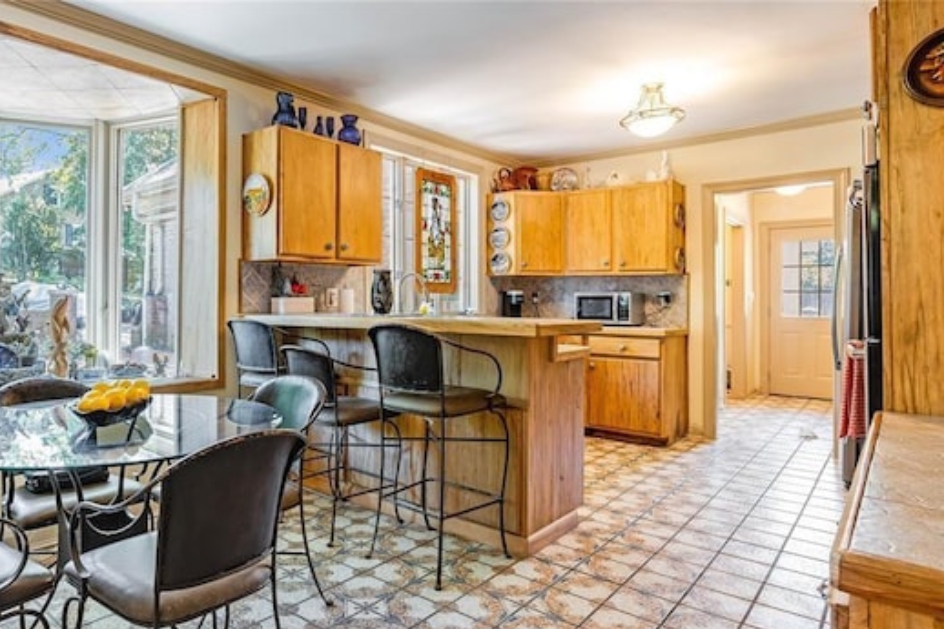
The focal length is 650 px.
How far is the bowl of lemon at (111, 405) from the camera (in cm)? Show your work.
Opposite edges: (72, 407), (151, 399)
True span ≈ 24.0 cm
Apparent span = sqrt((151 - 72)^2 + (407 - 399)^2) = 79 px
Distance = focal length * true span / apparent span = 650 * 24.0 / 79 = 197.5 cm
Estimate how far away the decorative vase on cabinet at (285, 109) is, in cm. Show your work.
Opposite edges: (284, 91), (284, 126)
True span ≈ 21.8 cm
Apparent span = 126 - 91 = 35 px
Distance = focal length * true span / apparent span = 650 * 21.8 / 35 = 404.9 cm
